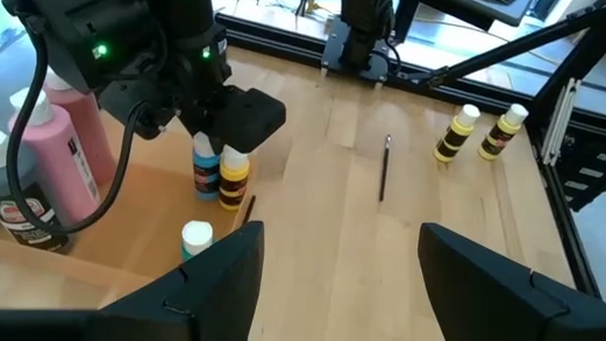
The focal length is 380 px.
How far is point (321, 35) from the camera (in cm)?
77.1
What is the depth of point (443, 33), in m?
2.606
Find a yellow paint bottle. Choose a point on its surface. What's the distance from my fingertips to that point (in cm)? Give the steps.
Where the fingertips would meet: pixel (340, 238), depth: about 11.0 cm
Yellow paint bottle: pixel (463, 121), depth: about 55.6 cm
Ahead = object depth - fingertip depth = 55.6 - 11.0 = 44.6 cm
Right of the fingertips: about 22.4 cm
Down from the fingertips: about -9.5 cm
Total distance = sqrt(ahead^2 + right^2 + down^2) = sqrt(44.6^2 + 22.4^2 + (-9.5)^2) = 50.8 cm
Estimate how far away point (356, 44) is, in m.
0.673
